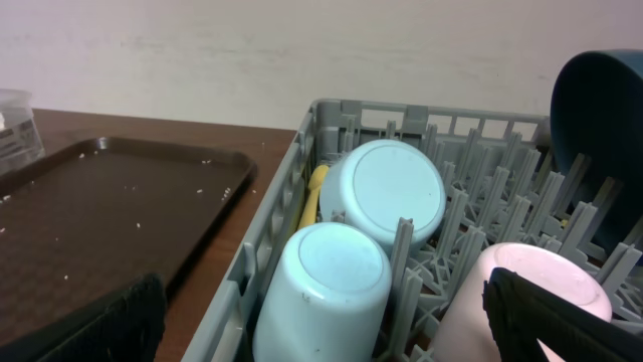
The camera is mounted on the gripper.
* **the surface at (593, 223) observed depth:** 345 mm.
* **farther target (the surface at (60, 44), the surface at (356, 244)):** The surface at (60, 44).
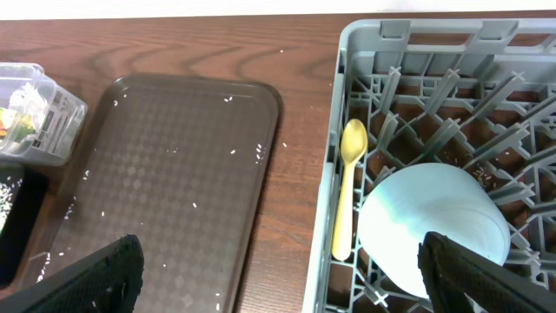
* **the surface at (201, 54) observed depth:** 459 mm.
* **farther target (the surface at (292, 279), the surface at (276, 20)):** The surface at (276, 20).
